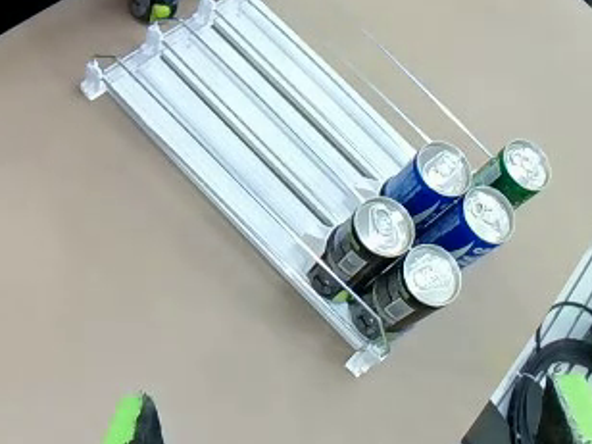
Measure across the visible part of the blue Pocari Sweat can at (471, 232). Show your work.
Actual size ≈ 4.6 cm
Opposite edges: (450, 208), (487, 250)
Size in the image = √((487 - 450)² + (250 - 208)²) = 56 px
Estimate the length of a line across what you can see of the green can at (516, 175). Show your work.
Actual size ≈ 4.6 cm
Opposite edges: (499, 157), (534, 195)
Size in the image = √((534 - 499)² + (195 - 157)²) = 52 px
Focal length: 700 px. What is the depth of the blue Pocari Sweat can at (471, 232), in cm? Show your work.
Depth = focal length × actual size / size in the image = 700 × 4.6 / 56 = 57.5 cm
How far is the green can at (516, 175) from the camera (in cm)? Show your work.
Depth = focal length × actual size / size in the image = 700 × 4.6 / 52 = 61.9 cm
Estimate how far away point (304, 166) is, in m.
0.69
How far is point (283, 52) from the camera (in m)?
0.74
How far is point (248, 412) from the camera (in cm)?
57.5
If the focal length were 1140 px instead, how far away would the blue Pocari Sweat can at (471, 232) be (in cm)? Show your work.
Depth = focal length × actual size / size in the image = 1140 × 4.6 / 56 = 93.6 cm
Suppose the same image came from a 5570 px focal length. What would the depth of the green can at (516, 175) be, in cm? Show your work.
Depth = focal length × actual size / size in the image = 5570 × 4.6 / 52 = 492.7 cm
